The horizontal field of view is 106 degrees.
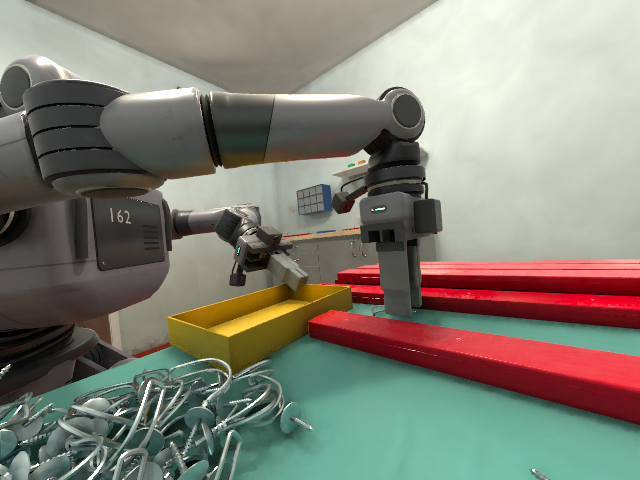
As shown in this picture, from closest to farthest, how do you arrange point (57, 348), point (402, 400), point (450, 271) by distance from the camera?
point (402, 400), point (450, 271), point (57, 348)

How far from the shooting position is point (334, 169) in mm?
2768

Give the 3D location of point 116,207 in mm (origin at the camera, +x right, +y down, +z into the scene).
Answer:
(-410, -65, 486)

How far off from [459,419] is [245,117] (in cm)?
25.7

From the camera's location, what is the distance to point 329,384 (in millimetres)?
173

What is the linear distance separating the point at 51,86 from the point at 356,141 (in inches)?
9.60

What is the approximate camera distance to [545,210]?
1.686m

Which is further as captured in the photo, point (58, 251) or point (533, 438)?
point (58, 251)

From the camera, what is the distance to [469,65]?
1.904 m

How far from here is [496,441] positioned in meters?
0.115

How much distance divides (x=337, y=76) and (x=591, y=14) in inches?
76.18

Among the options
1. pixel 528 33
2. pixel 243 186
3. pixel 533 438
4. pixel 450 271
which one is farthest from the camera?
pixel 243 186

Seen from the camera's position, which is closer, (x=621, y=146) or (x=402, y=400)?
(x=402, y=400)

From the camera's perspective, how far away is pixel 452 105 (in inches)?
78.52

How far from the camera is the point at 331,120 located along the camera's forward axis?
231 millimetres

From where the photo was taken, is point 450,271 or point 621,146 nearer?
point 450,271

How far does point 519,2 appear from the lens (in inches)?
66.85

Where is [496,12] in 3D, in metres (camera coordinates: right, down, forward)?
(1.302, -1.679, 1.780)

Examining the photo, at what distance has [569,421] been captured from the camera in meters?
0.122

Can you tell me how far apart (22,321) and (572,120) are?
2.612 m

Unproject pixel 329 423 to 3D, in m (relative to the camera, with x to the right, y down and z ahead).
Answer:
(0.005, 0.104, 0.137)

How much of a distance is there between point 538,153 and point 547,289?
6.603 feet

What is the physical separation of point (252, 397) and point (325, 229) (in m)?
2.752
